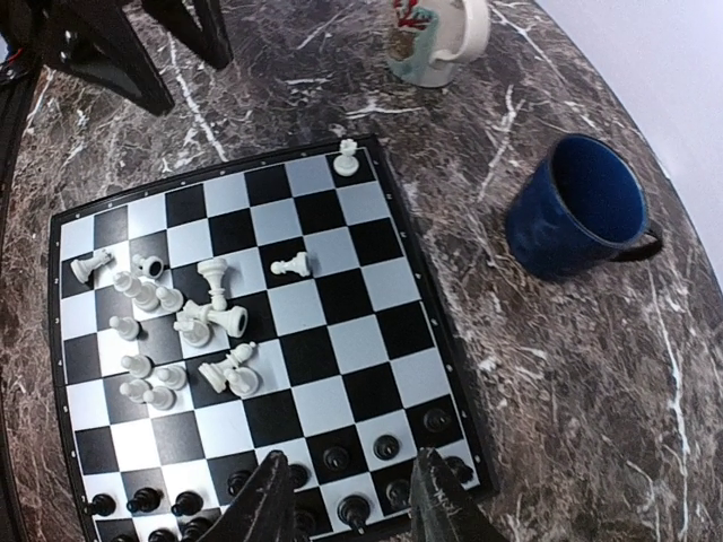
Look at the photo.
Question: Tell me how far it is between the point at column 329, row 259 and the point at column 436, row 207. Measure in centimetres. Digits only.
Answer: 10.1

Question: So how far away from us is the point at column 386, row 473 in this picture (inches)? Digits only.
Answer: 8.4

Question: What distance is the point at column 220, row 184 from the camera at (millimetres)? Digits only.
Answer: 271

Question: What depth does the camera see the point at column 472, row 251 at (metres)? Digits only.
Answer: 0.287

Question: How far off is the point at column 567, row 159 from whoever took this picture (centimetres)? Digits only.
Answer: 24.9

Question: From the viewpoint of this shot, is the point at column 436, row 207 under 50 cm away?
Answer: Yes

